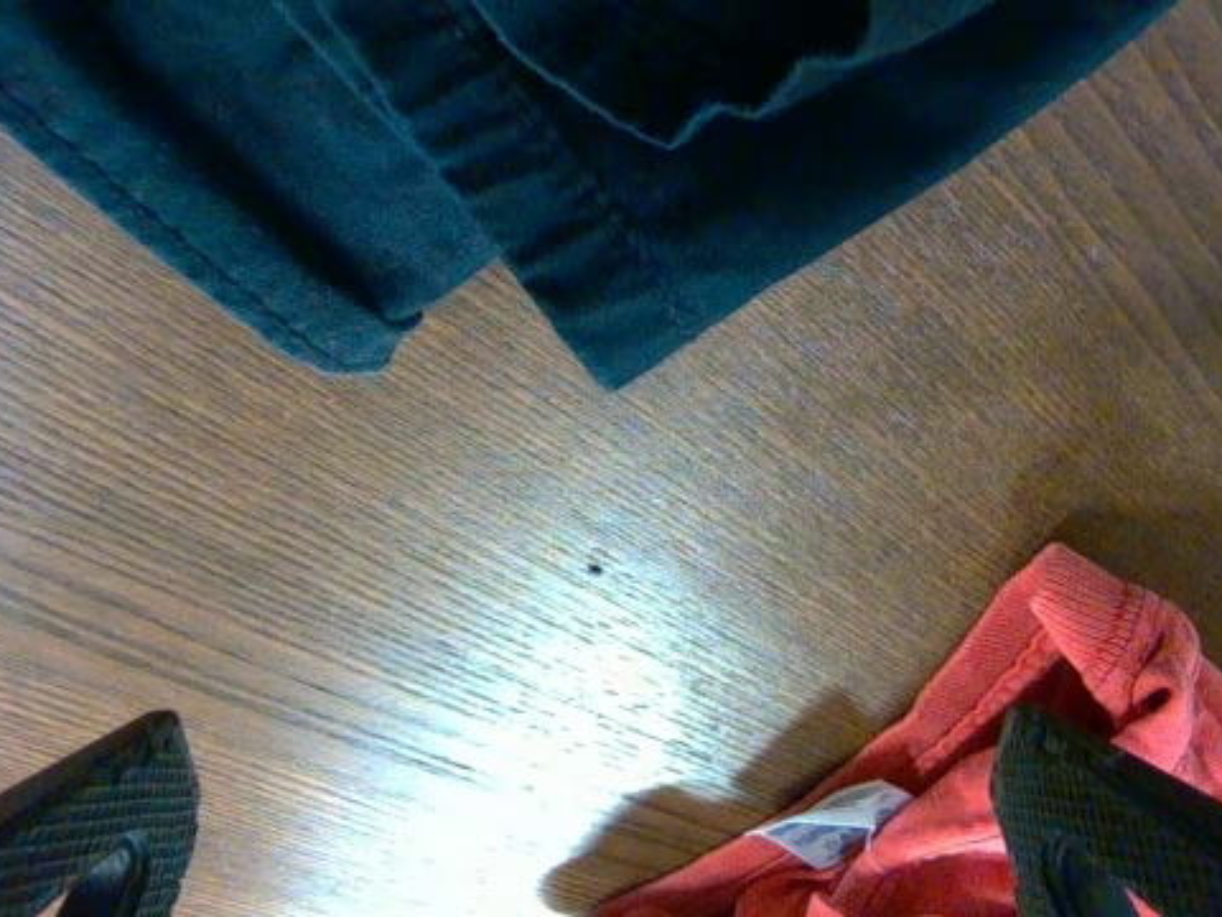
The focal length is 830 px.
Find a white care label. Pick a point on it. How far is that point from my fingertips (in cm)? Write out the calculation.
Where the fingertips would meet: at (591, 752), depth ≈ 9.5 cm
White care label: at (821, 831), depth ≈ 19.9 cm
Forward = object depth - fingertip depth = 19.9 - 9.5 = 10.4 cm
Right of the fingertips ≈ 5.4 cm
Down from the fingertips ≈ 5.6 cm
Distance = sqrt(forward^2 + right^2 + down^2) = sqrt(10.4^2 + 5.4^2 + 5.6^2) = 13.0 cm
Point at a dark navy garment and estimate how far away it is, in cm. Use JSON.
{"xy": [339, 149], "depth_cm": 8.9}
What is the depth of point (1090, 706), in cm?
17.8
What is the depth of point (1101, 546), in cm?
17.9
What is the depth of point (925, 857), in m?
0.190
